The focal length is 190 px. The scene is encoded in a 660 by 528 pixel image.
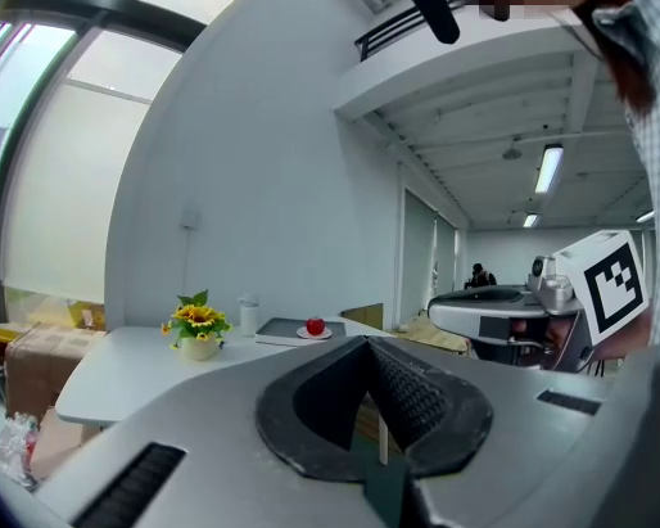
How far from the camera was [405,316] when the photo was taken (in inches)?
100.55

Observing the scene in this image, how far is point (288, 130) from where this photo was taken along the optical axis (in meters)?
1.126

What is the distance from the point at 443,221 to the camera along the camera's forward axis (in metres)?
3.503

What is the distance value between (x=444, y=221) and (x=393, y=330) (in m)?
2.940

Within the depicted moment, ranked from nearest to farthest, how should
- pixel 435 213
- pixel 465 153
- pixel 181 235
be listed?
pixel 181 235 < pixel 465 153 < pixel 435 213

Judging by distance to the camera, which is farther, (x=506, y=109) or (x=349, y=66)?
(x=349, y=66)

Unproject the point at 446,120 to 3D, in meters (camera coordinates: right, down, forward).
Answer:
(1.102, -1.416, 1.381)

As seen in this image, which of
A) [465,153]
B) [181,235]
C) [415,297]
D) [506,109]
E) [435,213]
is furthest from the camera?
[435,213]

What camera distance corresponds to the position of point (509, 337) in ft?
0.376

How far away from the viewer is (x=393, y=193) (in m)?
1.978

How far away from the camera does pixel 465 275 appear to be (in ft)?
13.376

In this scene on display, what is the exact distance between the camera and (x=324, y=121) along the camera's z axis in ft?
4.247

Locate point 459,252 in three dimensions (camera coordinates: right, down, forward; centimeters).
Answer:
(313.6, -24.0, 408.3)

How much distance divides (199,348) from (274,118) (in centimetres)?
128.8

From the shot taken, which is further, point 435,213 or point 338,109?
point 435,213

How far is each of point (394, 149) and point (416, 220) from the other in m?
1.245

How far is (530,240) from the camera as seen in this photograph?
2969 mm

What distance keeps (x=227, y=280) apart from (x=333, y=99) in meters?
1.605

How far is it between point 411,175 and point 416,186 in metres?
0.269

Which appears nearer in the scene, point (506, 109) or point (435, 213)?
point (506, 109)

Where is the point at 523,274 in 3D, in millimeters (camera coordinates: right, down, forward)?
(4318, 341, 3111)

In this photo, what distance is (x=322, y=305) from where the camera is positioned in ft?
4.680

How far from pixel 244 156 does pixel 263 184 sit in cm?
19.7
